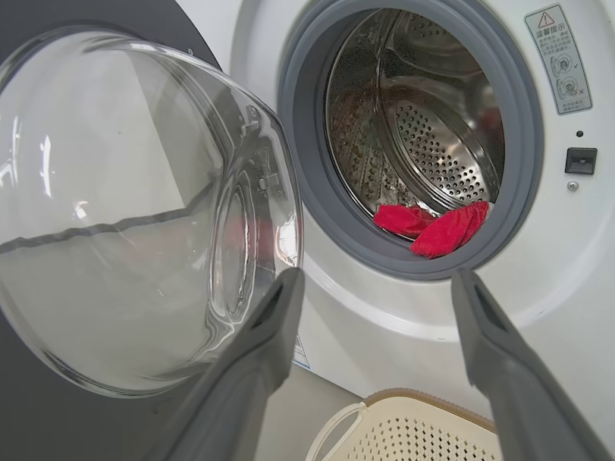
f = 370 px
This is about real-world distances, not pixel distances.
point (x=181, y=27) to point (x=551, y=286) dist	436 millimetres
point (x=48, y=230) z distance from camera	222 millimetres
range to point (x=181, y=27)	376 millimetres
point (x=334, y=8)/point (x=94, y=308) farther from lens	point (x=334, y=8)
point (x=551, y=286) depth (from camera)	321 millimetres
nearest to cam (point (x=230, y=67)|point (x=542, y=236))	point (x=542, y=236)
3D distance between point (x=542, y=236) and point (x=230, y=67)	411 millimetres
